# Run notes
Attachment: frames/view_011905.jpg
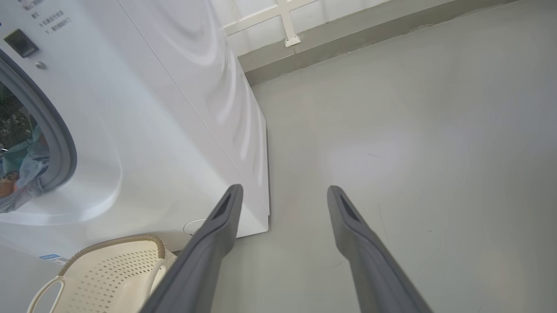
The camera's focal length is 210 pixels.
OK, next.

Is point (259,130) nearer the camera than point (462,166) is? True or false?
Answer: false
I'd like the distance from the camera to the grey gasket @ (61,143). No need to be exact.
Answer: 0.26 m
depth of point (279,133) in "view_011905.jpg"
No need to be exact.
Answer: 0.65 m
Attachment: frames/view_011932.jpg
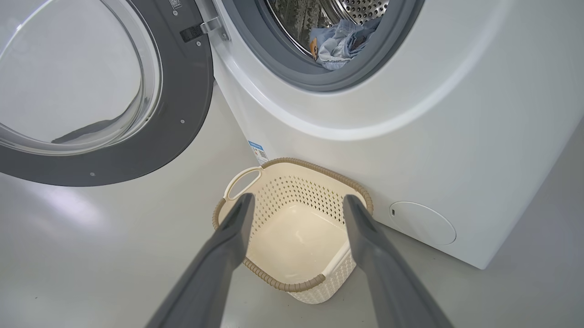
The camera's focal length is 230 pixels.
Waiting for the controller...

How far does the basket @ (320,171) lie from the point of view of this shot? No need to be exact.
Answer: 0.43 m
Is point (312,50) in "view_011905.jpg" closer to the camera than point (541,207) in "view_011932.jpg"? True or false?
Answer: false
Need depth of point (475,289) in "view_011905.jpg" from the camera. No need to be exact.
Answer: 0.27 m
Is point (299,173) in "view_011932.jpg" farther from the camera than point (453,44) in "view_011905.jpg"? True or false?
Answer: false
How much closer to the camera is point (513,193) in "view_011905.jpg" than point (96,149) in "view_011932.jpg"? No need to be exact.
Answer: 0.07 m
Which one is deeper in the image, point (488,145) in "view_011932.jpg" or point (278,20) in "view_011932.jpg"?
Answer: point (278,20) in "view_011932.jpg"
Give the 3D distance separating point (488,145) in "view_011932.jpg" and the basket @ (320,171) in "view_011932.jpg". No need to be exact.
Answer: 0.26 m
